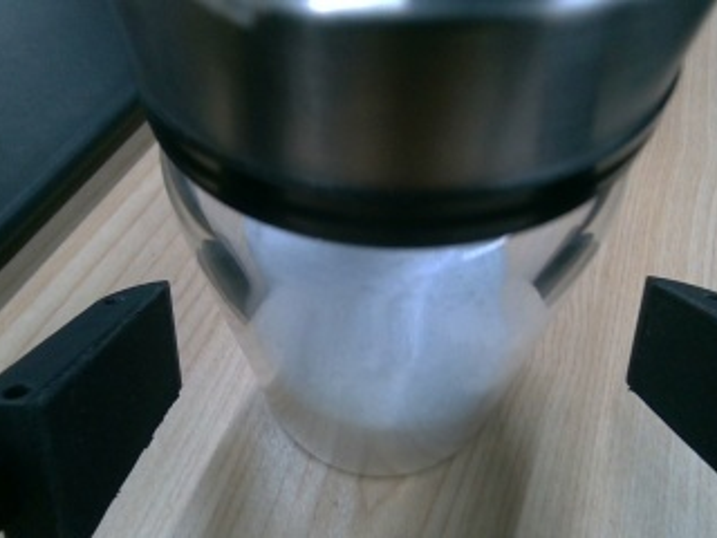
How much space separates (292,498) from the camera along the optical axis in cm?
11.7

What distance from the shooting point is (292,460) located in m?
0.122

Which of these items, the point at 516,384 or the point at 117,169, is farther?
the point at 117,169

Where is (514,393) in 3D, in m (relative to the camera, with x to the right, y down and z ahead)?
(0.042, 0.034, 0.132)

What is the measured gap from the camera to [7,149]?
0.599ft

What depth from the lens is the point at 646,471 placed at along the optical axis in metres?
0.121

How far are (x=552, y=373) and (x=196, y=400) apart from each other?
9.7 centimetres

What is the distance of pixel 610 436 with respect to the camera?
0.412ft

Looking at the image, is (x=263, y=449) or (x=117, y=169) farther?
(x=117, y=169)

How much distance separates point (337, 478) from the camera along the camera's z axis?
0.119 m

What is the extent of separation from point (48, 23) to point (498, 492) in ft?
0.906

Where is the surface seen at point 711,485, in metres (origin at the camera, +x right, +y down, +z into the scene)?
(0.086, 0.053, 0.119)

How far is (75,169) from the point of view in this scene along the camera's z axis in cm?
17.7

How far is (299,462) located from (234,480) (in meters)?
0.016

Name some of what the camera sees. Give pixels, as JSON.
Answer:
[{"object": "steel lid", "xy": [388, 113]}]

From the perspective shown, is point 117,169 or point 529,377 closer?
point 529,377

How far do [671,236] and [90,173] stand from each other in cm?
20.6

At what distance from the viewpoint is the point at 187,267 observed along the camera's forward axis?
0.506ft
